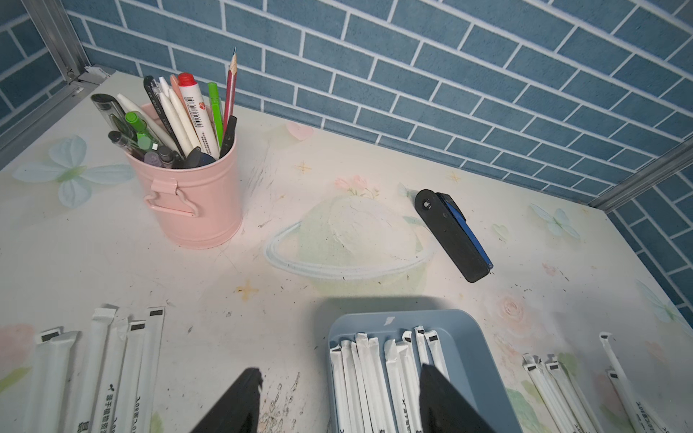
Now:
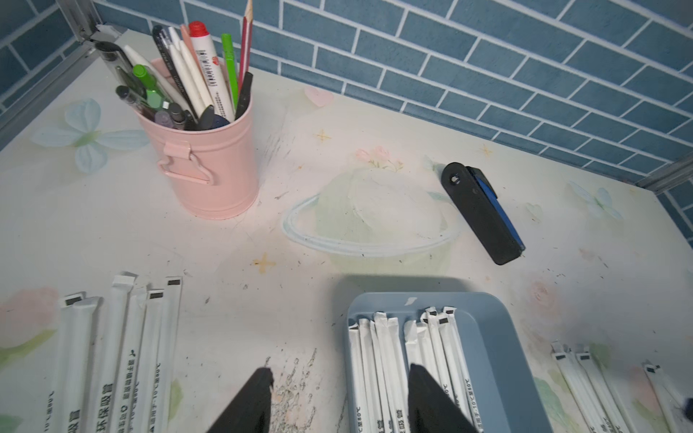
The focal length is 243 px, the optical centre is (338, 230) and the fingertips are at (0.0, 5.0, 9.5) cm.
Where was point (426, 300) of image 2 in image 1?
[404, 319]
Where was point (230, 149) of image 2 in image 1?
[215, 184]
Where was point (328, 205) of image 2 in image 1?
[309, 231]
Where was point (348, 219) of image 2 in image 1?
[328, 244]
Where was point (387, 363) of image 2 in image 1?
[369, 383]
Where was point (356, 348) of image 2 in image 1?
[338, 369]
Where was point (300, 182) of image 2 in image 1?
[282, 210]
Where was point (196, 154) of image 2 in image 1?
[182, 189]
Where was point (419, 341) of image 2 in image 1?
[401, 359]
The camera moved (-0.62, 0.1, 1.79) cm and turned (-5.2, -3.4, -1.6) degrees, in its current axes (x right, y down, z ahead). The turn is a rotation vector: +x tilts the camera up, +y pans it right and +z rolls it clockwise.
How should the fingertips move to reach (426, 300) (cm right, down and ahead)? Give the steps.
In image 1: (404, 319)
Lens distortion: small
With the camera's turn undone = (404, 319) rotated by (5.2, 3.4, 1.6) degrees = (415, 298)
Disparity in x = 415 - 426 = -11 px
Pixels from centre = 415 - 338 = 77 px
Depth = (focal length * move right - pixels from centre * move ahead) / disparity = (243 * (-0.62) - 77 * 1.79) / (-11) = (-150.66 - 137.83) / (-11) = -288.49 / (-11) = 26.2 cm
Right of the camera: about 9.5 cm
Down from the camera: about 7.0 cm
Offset = (right, down, depth) - fingertips = (9.5, 7.0, 26.2) - (0.0, 5.0, 9.5) = (9.5, 2.0, 16.7) cm
Between the fingers? no
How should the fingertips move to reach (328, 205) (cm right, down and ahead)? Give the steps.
In image 1: (309, 231)
Lens distortion: small
With the camera's turn undone = (309, 231) rotated by (5.2, 3.4, 1.6) degrees = (324, 208)
Disparity in x = 324 - 328 = -4 px, too small to triangulate
Depth by eye: about 32.6 cm
Right of the camera: about -1.4 cm
Down from the camera: about -3.2 cm
Offset = (right, down, depth) - fingertips = (-1.4, -3.2, 32.6) - (0.0, 5.0, 9.5) = (-1.4, -8.2, 23.1) cm
Between the fingers? no
